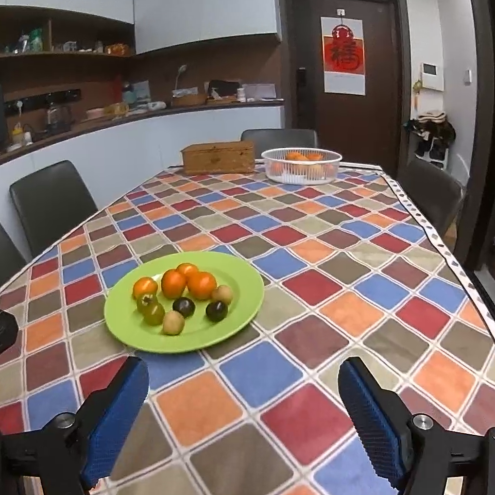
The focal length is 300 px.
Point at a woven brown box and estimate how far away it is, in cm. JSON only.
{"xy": [221, 156], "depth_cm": 98.5}
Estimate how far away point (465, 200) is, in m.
1.509
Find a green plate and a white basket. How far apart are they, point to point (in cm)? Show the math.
Green plate: pixel (234, 272), depth ≈ 44.2 cm
White basket: pixel (281, 169), depth ≈ 84.5 cm
Gap in the image plane ≈ 33.6 cm
Depth gap = 84.5 − 44.2 = 40.3 cm
Total distance = √(gap in the image plane² + depth gap²) = √(33.6² + 40.3²) = 52.5 cm
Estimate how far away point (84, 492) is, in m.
0.050
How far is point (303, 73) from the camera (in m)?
1.933
